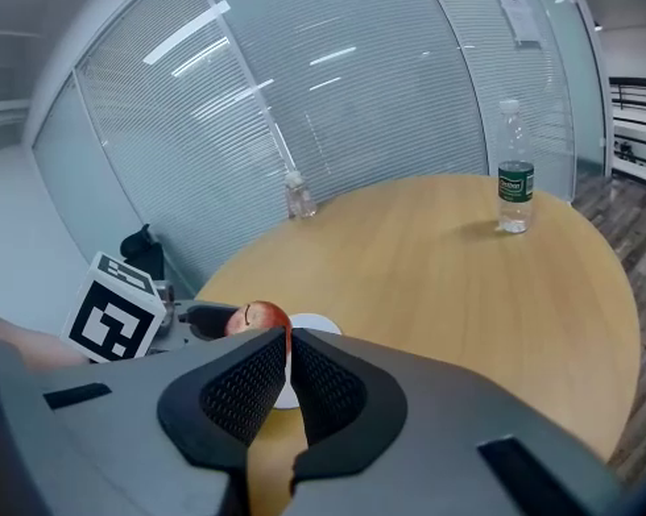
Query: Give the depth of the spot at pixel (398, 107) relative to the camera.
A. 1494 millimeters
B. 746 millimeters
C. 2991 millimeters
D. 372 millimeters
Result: B
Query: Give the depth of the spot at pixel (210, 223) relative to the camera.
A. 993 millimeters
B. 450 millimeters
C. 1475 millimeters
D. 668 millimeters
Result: A
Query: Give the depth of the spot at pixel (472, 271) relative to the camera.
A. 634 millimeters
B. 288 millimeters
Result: B
